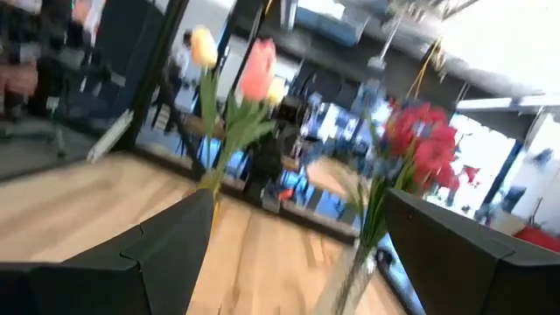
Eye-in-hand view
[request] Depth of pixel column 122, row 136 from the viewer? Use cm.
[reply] I'd say 72.6 cm.
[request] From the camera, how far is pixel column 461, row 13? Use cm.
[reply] Approximately 328.6 cm.
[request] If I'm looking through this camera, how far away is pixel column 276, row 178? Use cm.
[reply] About 78.5 cm.
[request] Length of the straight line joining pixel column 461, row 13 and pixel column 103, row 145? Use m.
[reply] They're about 4.013 m apart.
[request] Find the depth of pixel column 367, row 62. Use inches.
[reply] 163.8 in from the camera.
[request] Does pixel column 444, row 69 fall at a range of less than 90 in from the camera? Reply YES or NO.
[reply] NO
